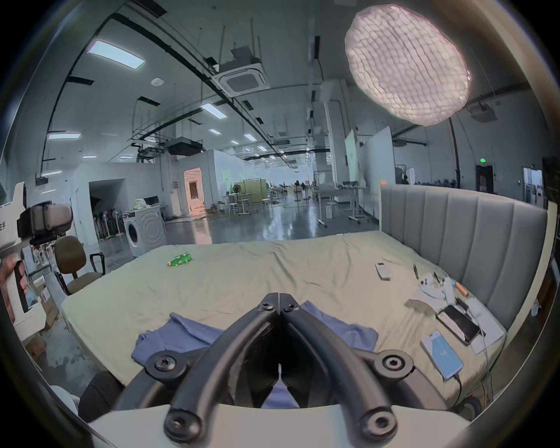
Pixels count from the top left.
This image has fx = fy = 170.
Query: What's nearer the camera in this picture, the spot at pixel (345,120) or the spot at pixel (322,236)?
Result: the spot at pixel (322,236)
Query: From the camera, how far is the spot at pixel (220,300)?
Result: around 0.56 metres
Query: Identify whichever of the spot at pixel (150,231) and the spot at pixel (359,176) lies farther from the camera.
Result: the spot at pixel (359,176)
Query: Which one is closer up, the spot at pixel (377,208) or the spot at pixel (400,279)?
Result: the spot at pixel (400,279)
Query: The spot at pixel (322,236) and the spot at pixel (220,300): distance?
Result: around 2.40 metres
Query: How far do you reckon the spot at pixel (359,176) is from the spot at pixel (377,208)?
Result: around 0.89 metres
